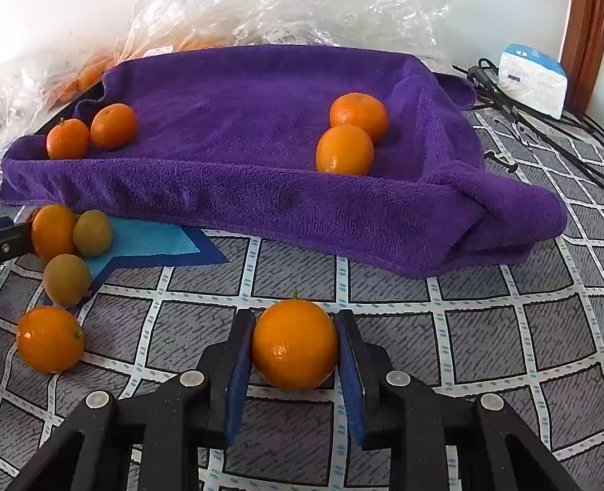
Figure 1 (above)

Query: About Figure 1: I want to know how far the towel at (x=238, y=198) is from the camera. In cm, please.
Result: approximately 14.4 cm
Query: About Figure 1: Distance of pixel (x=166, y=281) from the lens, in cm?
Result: approximately 14.4 cm
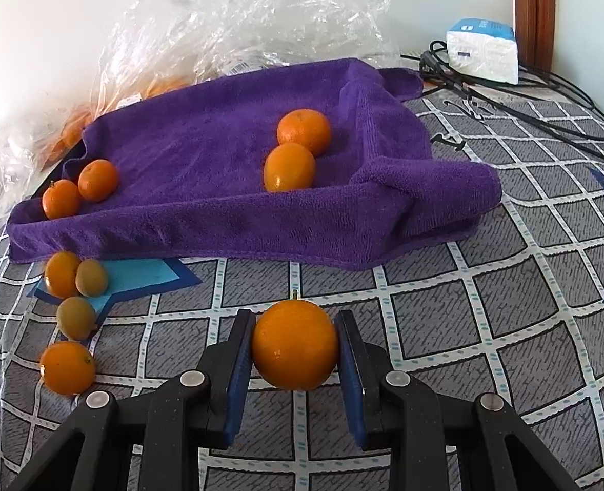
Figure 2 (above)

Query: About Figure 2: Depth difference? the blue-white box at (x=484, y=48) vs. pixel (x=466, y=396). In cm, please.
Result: approximately 16.0 cm
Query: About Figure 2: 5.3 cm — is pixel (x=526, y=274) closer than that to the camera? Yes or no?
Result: no
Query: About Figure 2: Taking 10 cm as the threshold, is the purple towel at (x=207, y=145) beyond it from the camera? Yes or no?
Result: yes
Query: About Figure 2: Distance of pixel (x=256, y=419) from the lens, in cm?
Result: approximately 11.8 cm
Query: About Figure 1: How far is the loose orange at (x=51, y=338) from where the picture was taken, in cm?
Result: approximately 10.0 cm
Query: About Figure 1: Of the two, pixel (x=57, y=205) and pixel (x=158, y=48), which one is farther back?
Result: pixel (x=158, y=48)
